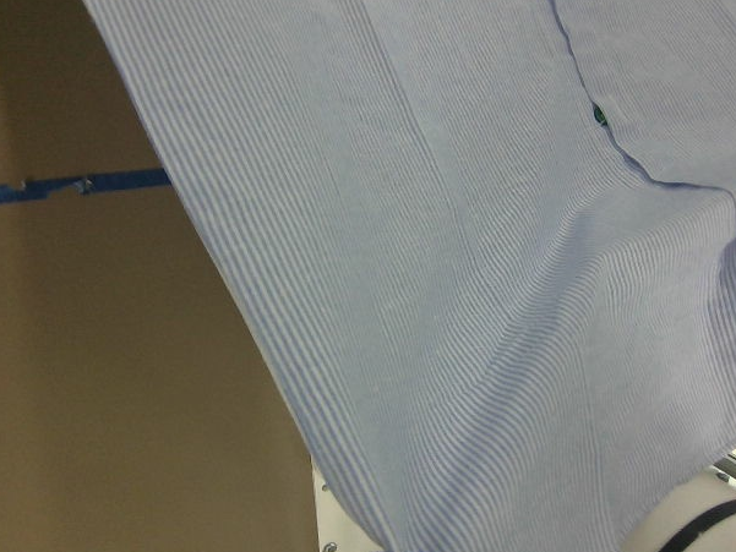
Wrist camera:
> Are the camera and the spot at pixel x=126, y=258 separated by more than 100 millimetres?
Yes.
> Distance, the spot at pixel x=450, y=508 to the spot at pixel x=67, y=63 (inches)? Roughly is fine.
About 11 inches.
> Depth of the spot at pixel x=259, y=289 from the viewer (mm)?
About 190 millimetres.
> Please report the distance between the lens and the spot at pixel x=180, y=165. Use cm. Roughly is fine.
About 20 centimetres.
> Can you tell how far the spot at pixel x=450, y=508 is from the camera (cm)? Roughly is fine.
About 21 centimetres.
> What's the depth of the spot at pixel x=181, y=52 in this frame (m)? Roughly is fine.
About 0.21 metres.
